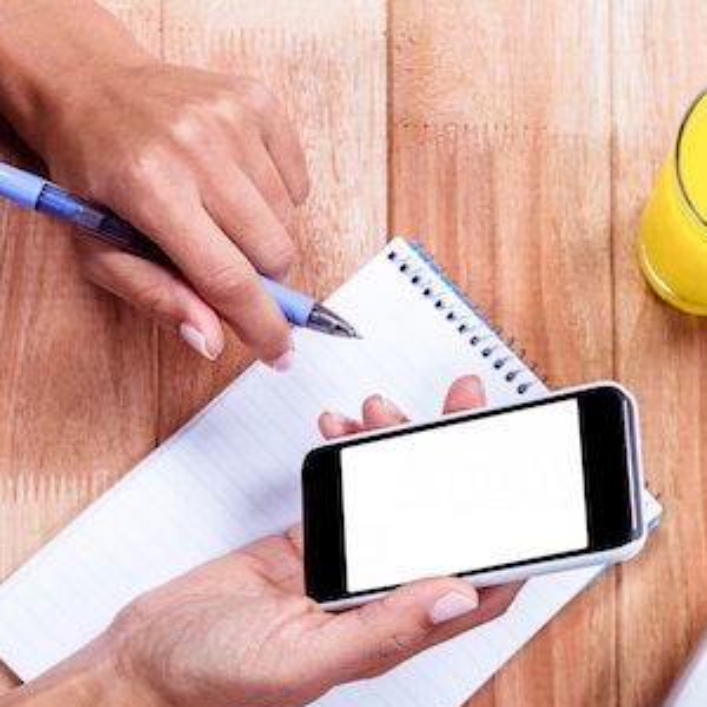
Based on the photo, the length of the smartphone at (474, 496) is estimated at 10.8 cm.
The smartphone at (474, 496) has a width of 5.5 cm.
